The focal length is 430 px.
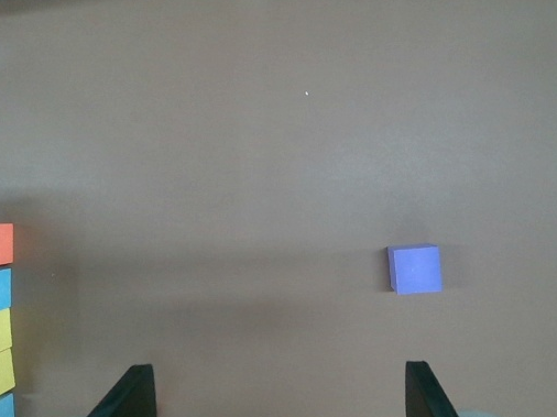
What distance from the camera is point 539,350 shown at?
58.6 cm

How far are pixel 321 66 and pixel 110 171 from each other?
350 millimetres

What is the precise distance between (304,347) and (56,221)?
0.419m

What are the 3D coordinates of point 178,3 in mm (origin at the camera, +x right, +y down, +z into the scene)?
(-146, -301, 639)

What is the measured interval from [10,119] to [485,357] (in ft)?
2.608

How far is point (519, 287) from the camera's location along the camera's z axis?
58.9cm

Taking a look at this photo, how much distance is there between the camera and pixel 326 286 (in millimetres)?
621

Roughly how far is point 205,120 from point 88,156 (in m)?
0.186

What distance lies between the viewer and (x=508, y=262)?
590 millimetres

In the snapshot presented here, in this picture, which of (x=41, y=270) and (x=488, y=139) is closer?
(x=488, y=139)

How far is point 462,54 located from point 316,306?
1.382 ft

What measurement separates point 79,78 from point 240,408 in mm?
551

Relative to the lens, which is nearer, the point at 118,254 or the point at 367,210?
the point at 367,210

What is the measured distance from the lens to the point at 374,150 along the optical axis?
0.610 meters

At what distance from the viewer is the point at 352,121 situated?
61.3cm

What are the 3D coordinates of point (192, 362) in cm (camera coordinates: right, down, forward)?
(-12.9, 23.2, 64.7)

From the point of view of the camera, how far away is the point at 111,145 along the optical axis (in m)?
0.655

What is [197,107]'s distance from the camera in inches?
25.15

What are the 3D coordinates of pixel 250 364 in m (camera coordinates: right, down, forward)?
(-0.041, 0.234, 0.636)

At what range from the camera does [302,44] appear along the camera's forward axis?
0.619 meters
